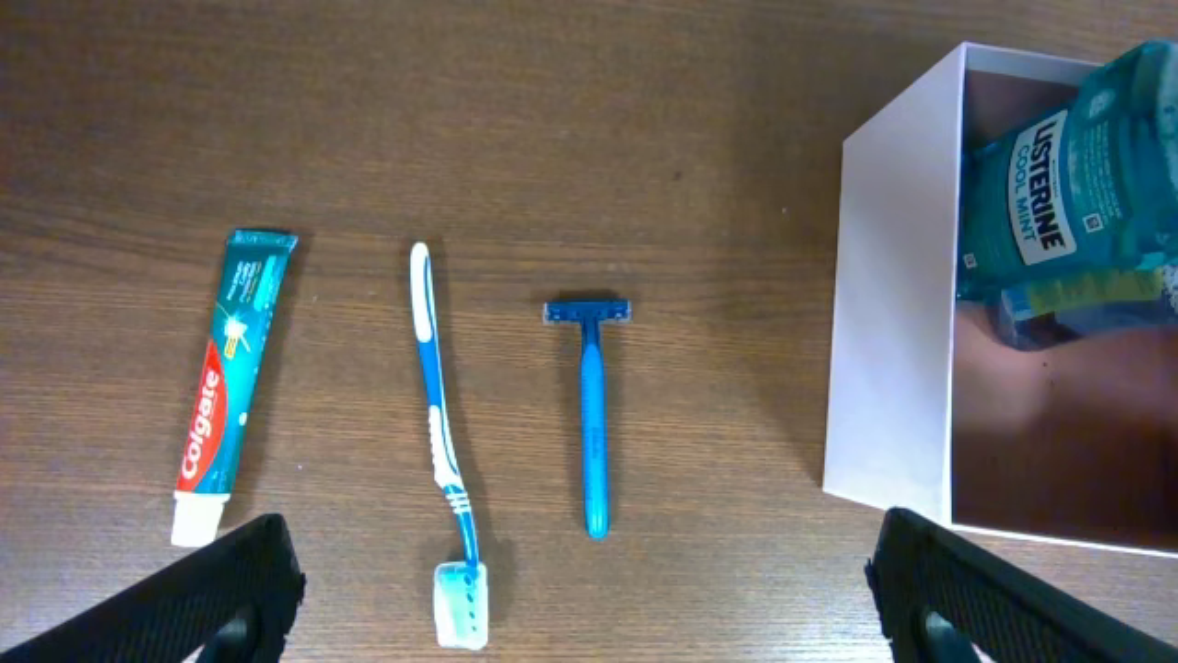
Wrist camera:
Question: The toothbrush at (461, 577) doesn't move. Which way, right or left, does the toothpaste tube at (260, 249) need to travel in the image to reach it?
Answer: right

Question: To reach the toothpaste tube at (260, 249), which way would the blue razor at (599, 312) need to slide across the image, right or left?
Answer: left

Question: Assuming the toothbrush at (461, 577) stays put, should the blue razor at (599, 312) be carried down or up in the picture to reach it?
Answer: down

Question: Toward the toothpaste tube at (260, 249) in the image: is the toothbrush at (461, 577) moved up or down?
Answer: up

